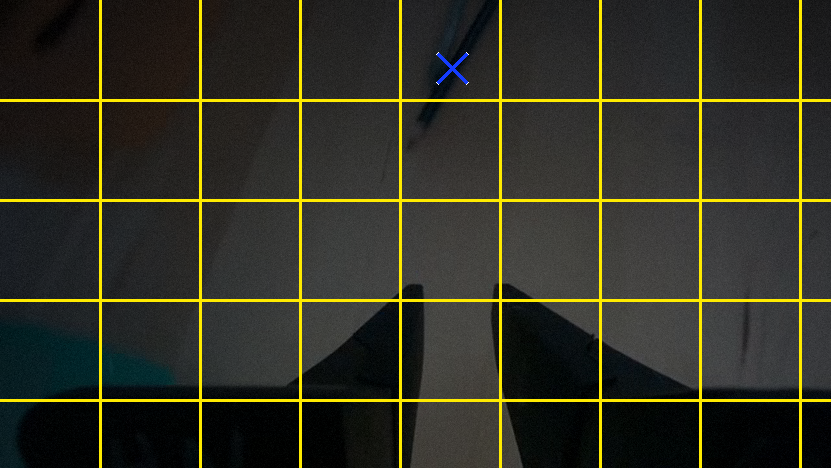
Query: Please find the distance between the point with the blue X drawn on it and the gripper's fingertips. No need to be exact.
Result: My estimate: 167 millimeters.
